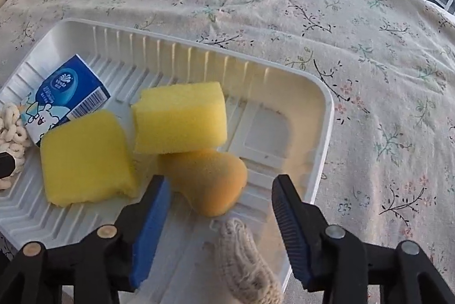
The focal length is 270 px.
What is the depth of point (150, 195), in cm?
9.9
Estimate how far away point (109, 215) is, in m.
0.165
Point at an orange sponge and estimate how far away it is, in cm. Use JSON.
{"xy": [206, 182], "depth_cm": 14.0}
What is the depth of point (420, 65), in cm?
22.0
